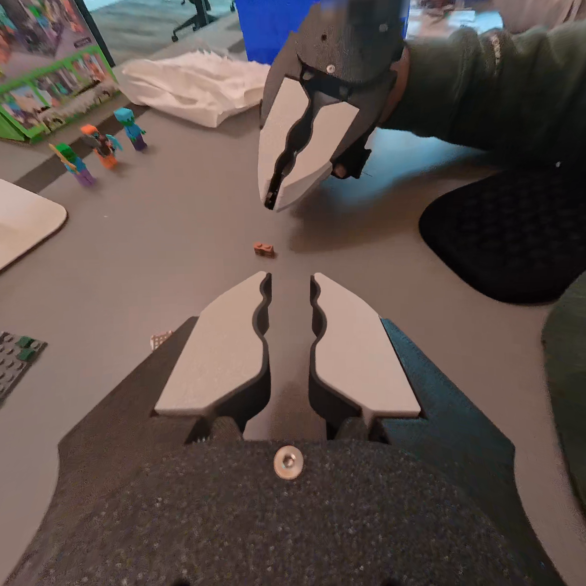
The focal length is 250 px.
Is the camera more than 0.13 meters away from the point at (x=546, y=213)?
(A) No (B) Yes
(B) Yes
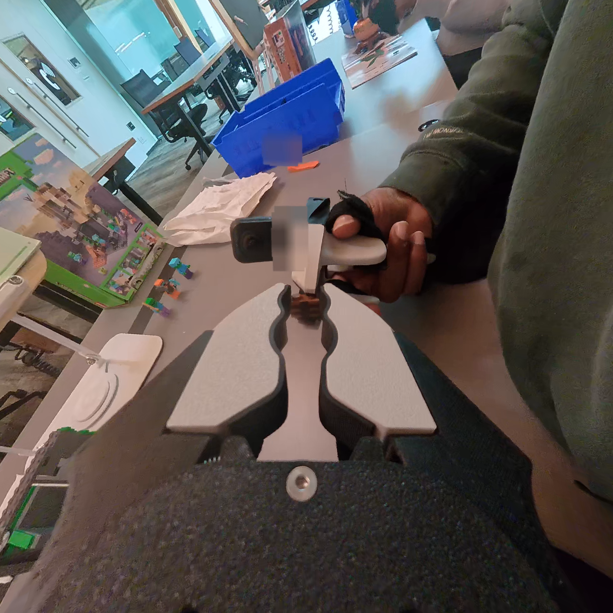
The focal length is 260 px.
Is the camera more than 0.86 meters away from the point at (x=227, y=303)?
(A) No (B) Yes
(A) No
